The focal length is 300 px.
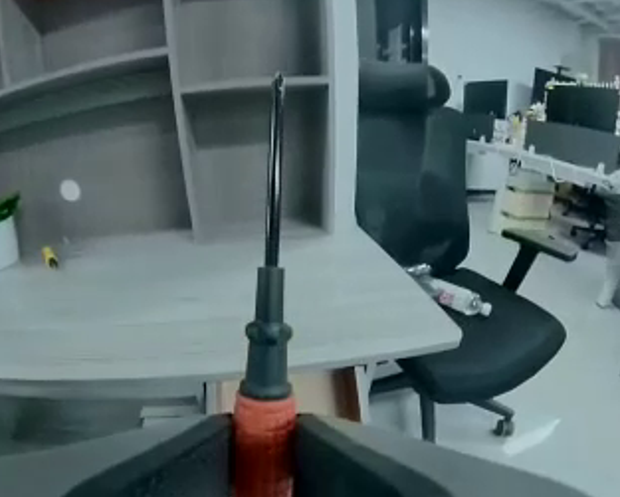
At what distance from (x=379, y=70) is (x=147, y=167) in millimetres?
784

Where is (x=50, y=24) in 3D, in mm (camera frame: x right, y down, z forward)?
(-505, -479, 400)

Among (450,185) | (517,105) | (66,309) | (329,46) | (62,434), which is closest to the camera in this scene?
(66,309)

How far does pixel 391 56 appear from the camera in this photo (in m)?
3.256

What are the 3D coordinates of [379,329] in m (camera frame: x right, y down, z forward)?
(0.079, 0.090, 0.330)

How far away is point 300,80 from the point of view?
47.2 centimetres

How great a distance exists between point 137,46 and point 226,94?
22.0 centimetres

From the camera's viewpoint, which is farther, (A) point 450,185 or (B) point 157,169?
(A) point 450,185

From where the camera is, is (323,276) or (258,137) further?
(258,137)

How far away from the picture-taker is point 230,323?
0.331 m

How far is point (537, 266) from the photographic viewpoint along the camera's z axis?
2.077 metres

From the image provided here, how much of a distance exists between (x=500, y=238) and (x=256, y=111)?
273.5 centimetres

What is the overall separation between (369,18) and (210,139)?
353.6cm

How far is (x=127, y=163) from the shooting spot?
22.21 inches

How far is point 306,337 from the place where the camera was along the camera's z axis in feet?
1.033

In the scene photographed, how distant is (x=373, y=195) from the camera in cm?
96.9

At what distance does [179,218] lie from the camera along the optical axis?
632 mm

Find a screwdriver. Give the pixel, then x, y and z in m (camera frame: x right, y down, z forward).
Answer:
(260,454), at (-0.016, 0.075, 0.094)
